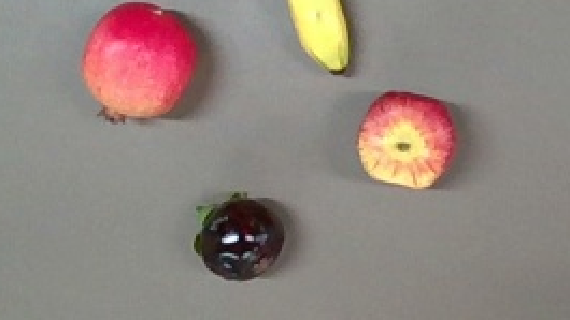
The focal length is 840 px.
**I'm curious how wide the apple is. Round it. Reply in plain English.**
Around 3 in, I'd say.

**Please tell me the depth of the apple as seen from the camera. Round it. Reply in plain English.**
Looks like 22 in.

